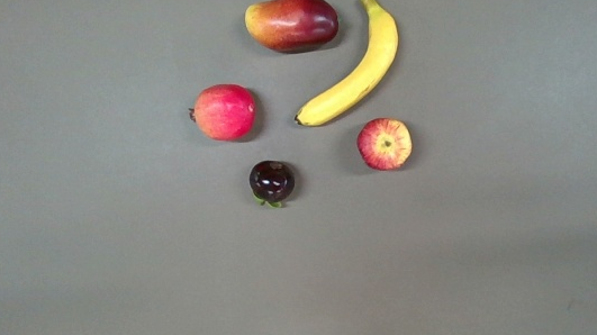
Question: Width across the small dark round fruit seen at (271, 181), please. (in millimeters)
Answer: 60

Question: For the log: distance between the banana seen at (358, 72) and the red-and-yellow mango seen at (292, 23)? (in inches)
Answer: 4.0

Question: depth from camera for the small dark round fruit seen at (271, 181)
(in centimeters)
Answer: 58.2

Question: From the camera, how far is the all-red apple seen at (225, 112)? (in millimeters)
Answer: 556

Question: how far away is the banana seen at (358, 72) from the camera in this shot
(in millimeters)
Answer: 570

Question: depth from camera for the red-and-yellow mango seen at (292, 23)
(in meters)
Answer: 0.545

